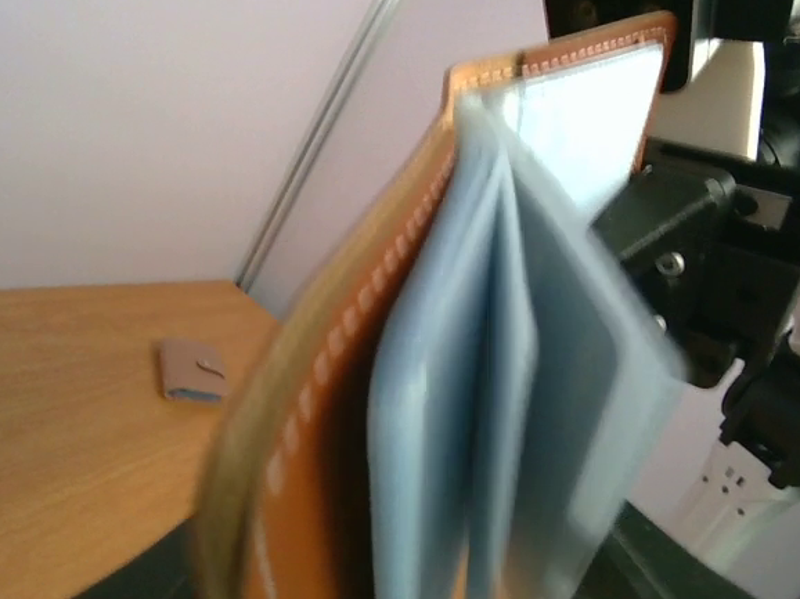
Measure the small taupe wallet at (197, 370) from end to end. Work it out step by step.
Actual size ≈ 7.7 cm
Edges: (162, 370), (223, 370)
Size in pixels = 223 − 162 = 61 px
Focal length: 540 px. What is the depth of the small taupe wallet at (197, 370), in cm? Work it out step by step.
Depth = focal length × actual size / size in pixels = 540 × 7.7 / 61 = 68.2 cm
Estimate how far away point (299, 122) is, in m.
0.926
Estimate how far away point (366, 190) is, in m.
0.941
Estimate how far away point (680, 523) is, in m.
0.469
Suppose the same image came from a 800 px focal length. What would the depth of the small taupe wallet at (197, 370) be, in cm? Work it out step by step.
Depth = focal length × actual size / size in pixels = 800 × 7.7 / 61 = 101.0 cm
